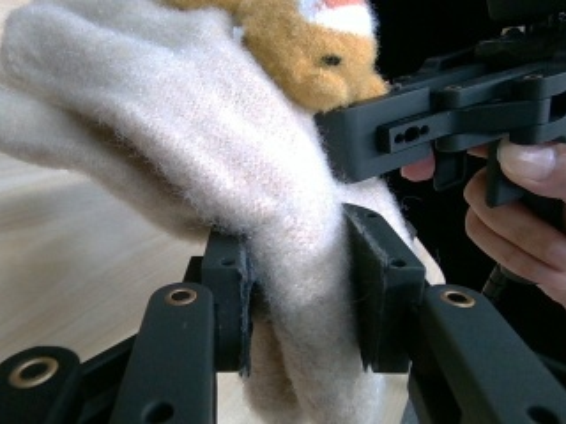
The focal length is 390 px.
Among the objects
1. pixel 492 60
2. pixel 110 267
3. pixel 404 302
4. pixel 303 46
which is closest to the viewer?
pixel 404 302

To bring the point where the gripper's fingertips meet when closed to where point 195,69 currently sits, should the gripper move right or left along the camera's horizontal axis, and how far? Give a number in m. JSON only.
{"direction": "left", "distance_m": 0.023}

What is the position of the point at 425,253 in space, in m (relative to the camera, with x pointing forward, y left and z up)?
(0.511, -0.185, -0.054)

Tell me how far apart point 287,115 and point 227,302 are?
1.81 inches

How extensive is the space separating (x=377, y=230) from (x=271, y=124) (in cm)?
3.4

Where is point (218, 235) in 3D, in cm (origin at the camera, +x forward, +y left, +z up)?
(8.8, 1.5, -0.5)

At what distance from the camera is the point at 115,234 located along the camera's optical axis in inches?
9.10

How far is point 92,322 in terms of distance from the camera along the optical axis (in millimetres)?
196

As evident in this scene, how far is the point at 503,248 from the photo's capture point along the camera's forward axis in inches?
7.43

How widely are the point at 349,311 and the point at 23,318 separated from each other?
16.7cm

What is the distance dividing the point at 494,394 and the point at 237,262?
0.046m

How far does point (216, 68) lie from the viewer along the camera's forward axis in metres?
0.087

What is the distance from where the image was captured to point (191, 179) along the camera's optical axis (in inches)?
3.23

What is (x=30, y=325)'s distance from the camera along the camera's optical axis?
176mm

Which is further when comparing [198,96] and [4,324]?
[4,324]

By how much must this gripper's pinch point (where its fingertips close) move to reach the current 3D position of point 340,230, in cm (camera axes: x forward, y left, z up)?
(-2.2, -1.0, 0.3)

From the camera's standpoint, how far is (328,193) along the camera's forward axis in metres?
0.093

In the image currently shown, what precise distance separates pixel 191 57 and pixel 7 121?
46 mm

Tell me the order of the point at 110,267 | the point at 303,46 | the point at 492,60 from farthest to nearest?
the point at 110,267
the point at 492,60
the point at 303,46

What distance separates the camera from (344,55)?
4.88 inches

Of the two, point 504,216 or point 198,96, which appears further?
point 504,216

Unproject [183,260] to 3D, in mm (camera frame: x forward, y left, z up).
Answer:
(254, 67, -33)

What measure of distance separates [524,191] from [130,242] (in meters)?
0.209

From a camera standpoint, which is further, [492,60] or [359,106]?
[492,60]

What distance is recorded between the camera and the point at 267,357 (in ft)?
0.294

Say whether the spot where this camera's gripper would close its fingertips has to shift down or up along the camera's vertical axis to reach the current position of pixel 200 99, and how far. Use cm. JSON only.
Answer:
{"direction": "up", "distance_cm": 3.2}

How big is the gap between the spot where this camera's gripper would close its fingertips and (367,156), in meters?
0.038
